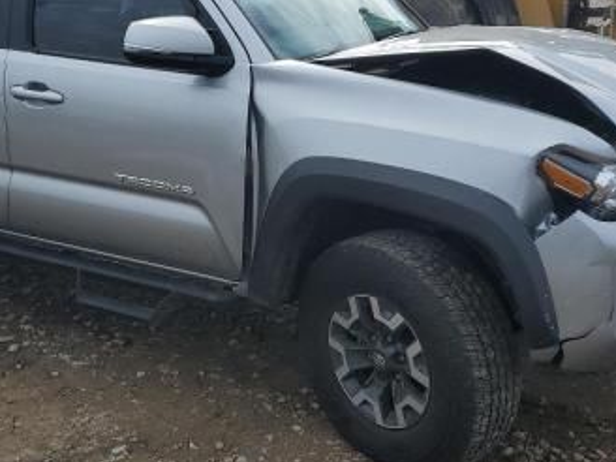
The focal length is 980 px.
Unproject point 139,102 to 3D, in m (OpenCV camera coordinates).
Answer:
(-0.65, -0.50, 3.74)

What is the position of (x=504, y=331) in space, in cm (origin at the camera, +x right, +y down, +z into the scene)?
(66, 34, 341)

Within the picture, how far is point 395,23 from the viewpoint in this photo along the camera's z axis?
176 inches

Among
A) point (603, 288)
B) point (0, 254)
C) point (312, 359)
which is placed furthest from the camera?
point (0, 254)

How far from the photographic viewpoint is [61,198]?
403 cm

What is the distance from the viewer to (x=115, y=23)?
3919 mm

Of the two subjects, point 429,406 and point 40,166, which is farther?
point 40,166

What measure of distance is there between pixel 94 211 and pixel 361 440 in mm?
1398

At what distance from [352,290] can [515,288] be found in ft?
1.90

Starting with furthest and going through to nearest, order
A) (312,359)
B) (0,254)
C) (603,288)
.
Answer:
(0,254), (312,359), (603,288)

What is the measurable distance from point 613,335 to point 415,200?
738 millimetres

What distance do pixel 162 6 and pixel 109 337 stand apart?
164 cm

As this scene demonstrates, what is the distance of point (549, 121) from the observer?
127 inches

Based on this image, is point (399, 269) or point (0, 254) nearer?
point (399, 269)

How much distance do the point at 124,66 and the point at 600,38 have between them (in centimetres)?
205

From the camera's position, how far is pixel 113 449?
3.70 meters

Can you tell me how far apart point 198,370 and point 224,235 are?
2.92 feet

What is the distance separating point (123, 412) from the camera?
3.96 m

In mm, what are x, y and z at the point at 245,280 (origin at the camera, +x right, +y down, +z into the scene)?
(-244, 191, 3766)

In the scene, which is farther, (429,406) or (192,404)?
(192,404)

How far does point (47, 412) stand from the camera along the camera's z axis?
3.94 metres

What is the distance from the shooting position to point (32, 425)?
384 cm

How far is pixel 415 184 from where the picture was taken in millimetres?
3281
